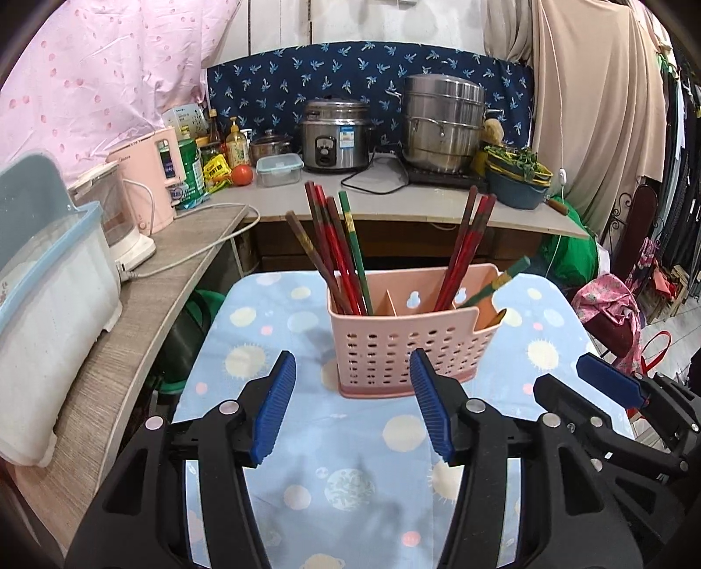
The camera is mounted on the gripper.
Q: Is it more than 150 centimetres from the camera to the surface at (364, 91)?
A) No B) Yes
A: A) No
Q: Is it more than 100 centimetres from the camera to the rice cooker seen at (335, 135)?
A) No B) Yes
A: A) No
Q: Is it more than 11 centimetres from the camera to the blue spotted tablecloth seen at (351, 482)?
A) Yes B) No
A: A) Yes
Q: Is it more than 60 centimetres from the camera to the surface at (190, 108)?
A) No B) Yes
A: B) Yes
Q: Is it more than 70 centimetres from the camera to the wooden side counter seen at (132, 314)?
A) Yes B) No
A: B) No
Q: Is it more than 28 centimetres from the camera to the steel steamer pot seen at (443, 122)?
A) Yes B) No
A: A) Yes
